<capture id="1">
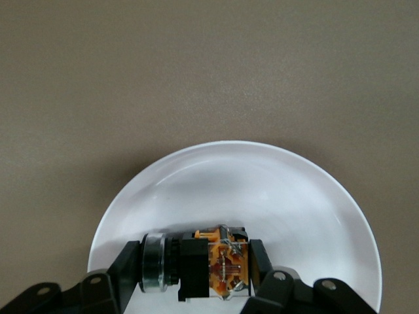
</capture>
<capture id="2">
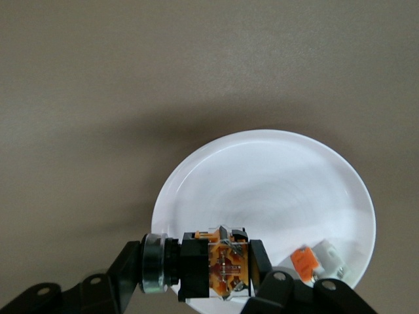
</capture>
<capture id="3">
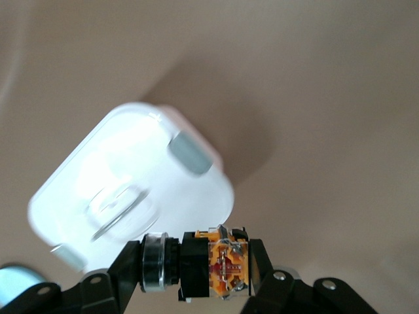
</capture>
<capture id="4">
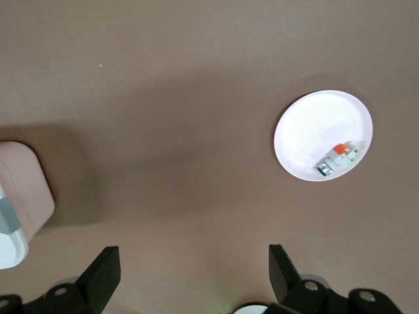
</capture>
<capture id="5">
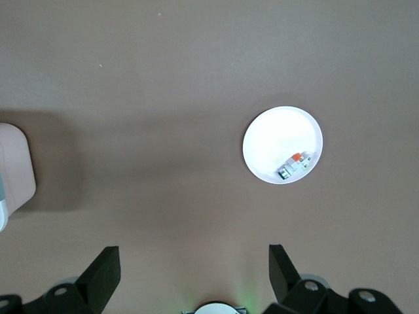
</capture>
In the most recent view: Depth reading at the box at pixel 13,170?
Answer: 0.531 m
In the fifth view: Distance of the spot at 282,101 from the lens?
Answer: 0.574 m
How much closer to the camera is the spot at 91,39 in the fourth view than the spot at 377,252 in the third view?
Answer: 0.105 m
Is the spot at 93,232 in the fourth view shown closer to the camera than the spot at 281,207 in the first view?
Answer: no
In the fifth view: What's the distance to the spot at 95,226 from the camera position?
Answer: 0.663 m
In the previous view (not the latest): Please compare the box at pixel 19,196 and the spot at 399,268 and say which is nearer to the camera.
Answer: the box at pixel 19,196
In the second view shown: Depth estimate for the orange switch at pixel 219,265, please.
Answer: 0.148 m
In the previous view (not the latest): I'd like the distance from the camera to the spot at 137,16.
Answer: 0.441 m
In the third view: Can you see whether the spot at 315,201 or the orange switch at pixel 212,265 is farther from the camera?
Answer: the spot at 315,201
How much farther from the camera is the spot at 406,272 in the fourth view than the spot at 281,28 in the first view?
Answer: 0.458 m
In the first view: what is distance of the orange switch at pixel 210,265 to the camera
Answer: 0.149 m
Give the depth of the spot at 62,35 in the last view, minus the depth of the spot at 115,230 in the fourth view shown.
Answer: -0.086 m
